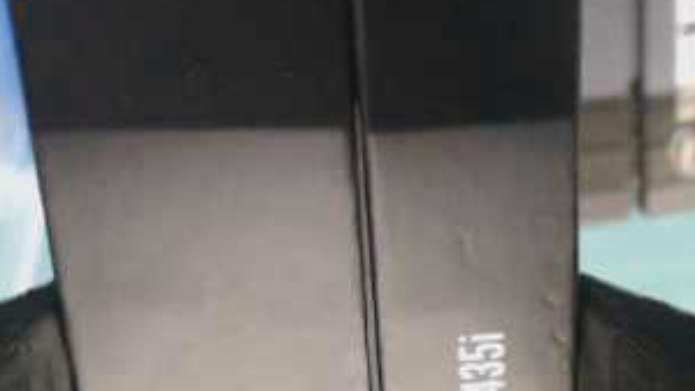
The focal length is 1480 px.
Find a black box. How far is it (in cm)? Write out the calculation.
Position in the image: (310, 243)
Edges: (49, 232), (575, 232)
Apparent span = 575 - 49 = 526 px
Physical span: about 5.3 cm
Distance = focal length * physical span / apparent span = 1480 * 5.3 / 526 = 14.9 cm
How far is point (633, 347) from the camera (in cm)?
13.9
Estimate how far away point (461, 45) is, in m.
0.141
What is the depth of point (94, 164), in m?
0.146
